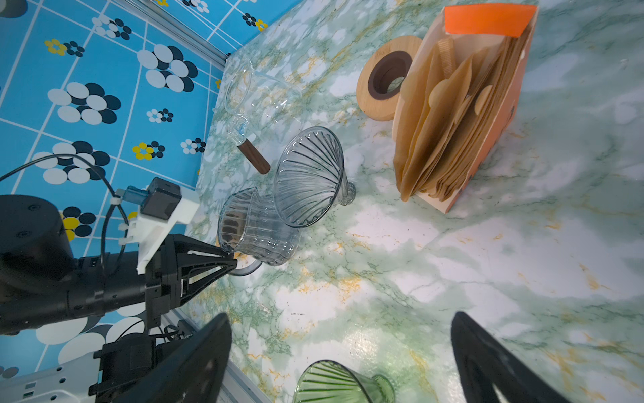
camera to the brown coffee filters at [449, 119] distance pls
(A) 163 millimeters (B) 98 millimeters (C) 271 millimeters (D) 450 millimeters
Answer: (A)
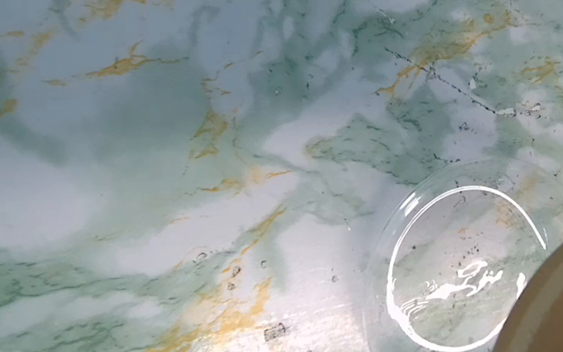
camera to the spot at pixel [462, 21] distance pls
(A) 203 millimeters (B) 93 millimeters
Answer: (A)
